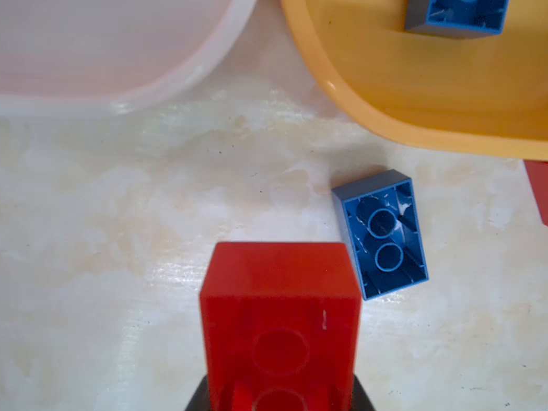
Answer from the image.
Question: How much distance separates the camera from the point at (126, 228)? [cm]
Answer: 17.0 cm

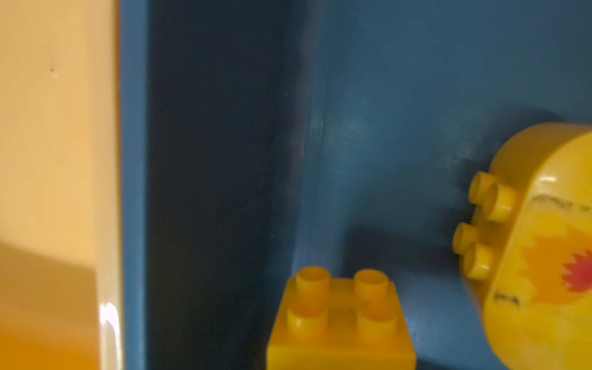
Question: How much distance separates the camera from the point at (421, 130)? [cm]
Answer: 11.1 cm

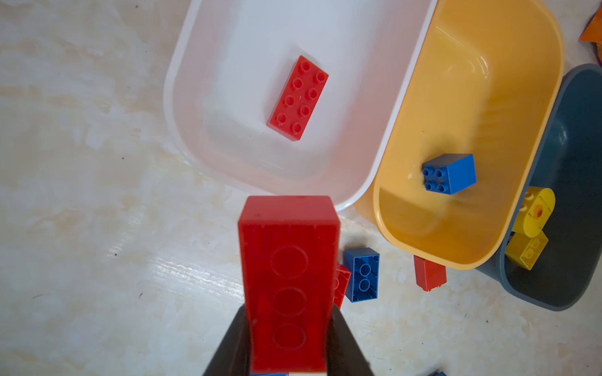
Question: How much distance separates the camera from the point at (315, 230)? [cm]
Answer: 7.0 cm

